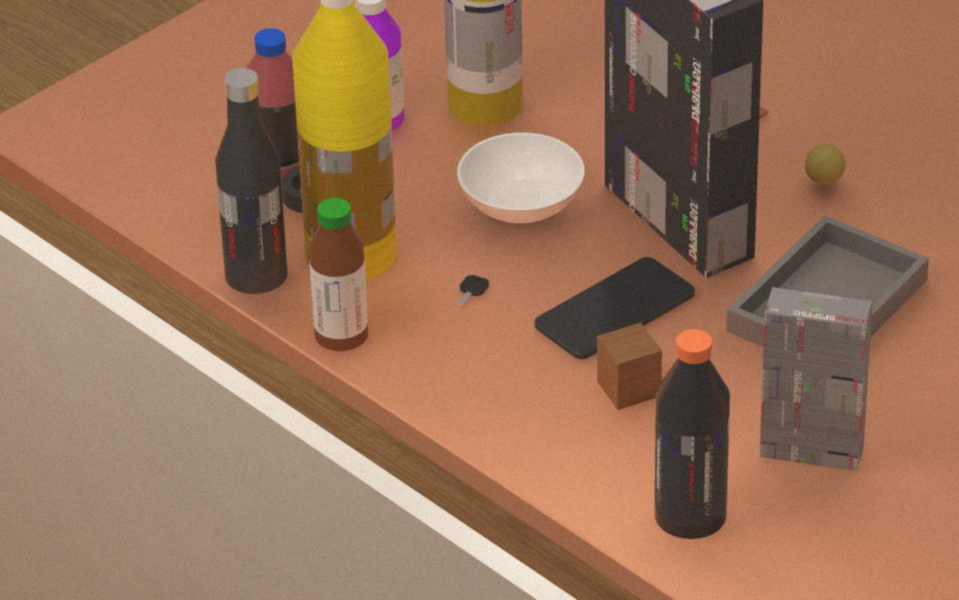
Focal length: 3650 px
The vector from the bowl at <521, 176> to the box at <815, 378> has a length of 0.5 m.
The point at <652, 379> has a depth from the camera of 3.3 m.
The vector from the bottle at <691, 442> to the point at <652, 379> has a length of 0.2 m.
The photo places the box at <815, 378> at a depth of 3.2 m.
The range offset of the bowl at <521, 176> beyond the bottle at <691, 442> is 0.5 m.
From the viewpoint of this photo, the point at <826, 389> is 3.2 m away.
